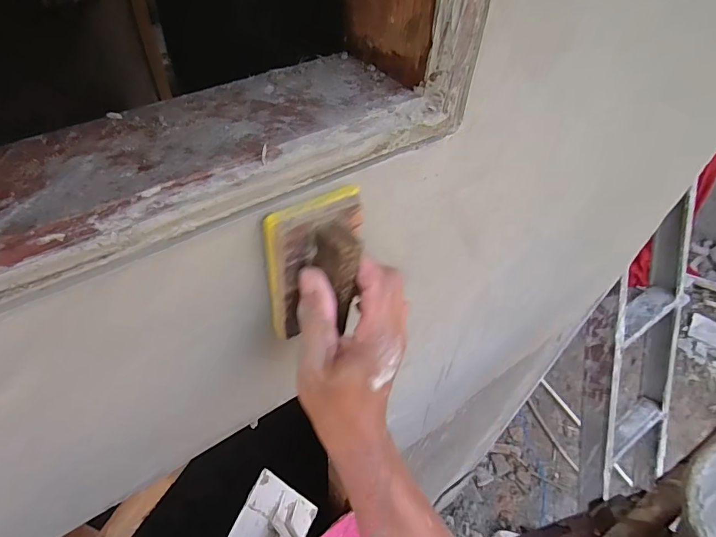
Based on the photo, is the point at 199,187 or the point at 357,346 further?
the point at 357,346

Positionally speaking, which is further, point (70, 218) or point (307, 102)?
point (307, 102)

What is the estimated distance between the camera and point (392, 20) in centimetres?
28.3

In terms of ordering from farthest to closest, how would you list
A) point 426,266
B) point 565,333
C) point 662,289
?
point 662,289 → point 565,333 → point 426,266

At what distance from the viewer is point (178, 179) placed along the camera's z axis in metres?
0.212

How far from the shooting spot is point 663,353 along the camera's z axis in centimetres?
137.5

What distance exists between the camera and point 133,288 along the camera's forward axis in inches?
8.61

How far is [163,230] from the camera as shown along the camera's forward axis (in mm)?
211

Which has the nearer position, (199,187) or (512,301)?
(199,187)

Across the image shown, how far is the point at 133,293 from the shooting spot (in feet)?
0.723

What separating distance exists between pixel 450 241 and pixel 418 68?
178 mm

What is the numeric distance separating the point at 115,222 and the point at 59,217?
0.081 feet

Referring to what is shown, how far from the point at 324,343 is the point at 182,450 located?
193mm

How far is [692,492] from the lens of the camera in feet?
1.835

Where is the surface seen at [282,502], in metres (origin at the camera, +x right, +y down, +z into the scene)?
(-0.074, 0.226, 0.397)

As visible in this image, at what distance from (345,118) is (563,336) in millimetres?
1007

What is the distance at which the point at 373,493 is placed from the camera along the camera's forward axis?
0.879 ft

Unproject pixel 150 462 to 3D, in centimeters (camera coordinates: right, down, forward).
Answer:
(-17.3, 16.1, 33.0)

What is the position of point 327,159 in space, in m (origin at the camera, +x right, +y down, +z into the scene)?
(-0.020, -0.067, 0.256)

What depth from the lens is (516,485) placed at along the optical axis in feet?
7.490

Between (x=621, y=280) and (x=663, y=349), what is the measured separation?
507 millimetres

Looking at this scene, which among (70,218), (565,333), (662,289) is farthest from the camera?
(662,289)

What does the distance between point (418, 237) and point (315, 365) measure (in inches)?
6.33
